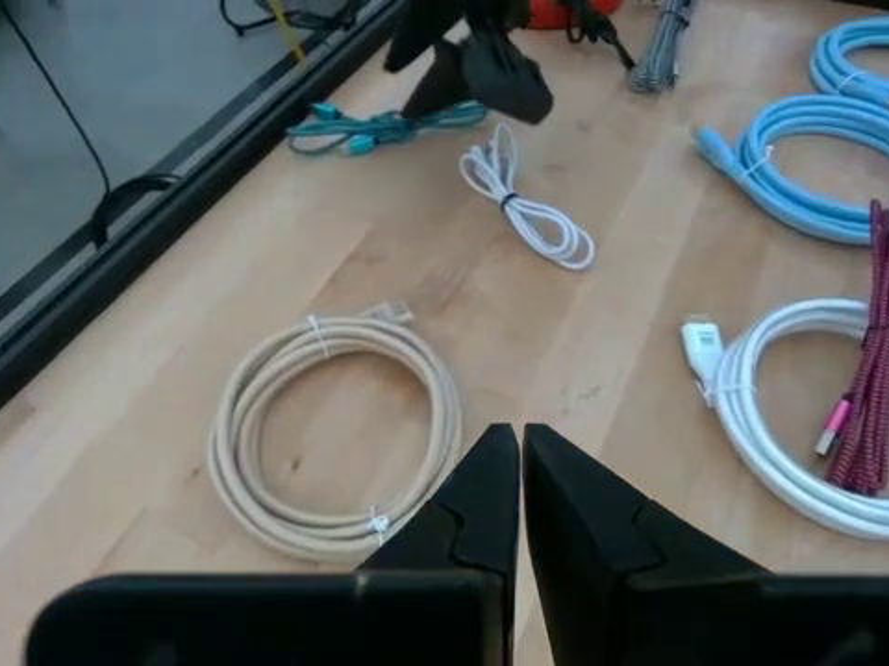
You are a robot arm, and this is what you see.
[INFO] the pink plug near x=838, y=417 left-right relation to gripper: right
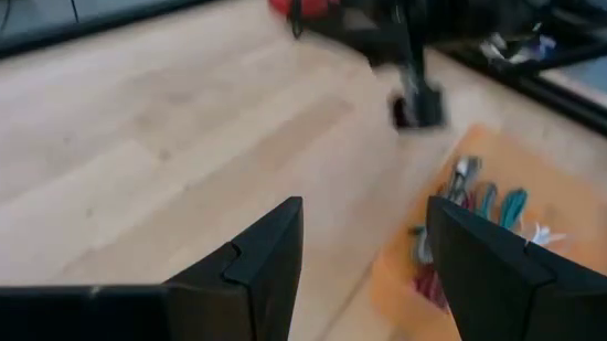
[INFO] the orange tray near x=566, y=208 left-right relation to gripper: right
